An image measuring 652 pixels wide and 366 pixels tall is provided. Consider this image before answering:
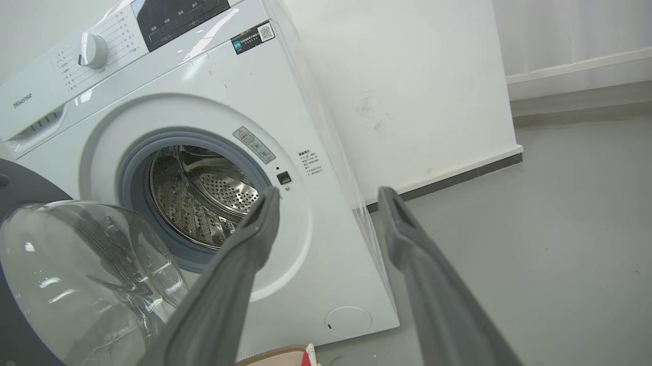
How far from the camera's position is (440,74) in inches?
35.90

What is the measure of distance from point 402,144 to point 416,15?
451 millimetres

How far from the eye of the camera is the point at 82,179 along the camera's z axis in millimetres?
498

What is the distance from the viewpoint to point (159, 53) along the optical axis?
40.0cm

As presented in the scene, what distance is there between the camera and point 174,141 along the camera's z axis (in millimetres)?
461

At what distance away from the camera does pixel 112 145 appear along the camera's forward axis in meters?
0.475

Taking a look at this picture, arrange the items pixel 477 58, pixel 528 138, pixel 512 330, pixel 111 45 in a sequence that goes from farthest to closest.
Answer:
pixel 528 138 > pixel 477 58 > pixel 512 330 > pixel 111 45

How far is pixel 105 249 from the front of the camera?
1.170 feet

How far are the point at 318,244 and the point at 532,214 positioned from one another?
2.328 ft

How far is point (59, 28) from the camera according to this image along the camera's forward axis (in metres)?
0.405

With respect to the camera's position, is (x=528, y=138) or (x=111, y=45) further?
(x=528, y=138)

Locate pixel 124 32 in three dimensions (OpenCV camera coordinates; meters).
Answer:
(-0.324, -0.243, 0.397)

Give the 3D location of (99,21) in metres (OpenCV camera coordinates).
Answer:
(-0.369, -0.265, 0.397)

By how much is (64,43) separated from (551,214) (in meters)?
1.232

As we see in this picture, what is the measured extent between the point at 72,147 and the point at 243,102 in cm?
36.0

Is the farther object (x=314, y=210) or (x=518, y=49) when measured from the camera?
(x=518, y=49)

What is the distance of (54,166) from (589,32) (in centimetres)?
201.9

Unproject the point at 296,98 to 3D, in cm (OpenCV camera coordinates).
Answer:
(-4.4, -13.4, 40.8)

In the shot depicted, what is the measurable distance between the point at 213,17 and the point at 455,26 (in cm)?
83.2

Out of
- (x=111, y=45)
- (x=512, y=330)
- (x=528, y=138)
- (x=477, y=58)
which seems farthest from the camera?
(x=528, y=138)

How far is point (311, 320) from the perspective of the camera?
61.3 centimetres

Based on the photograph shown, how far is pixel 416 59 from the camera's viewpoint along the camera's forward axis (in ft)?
2.938
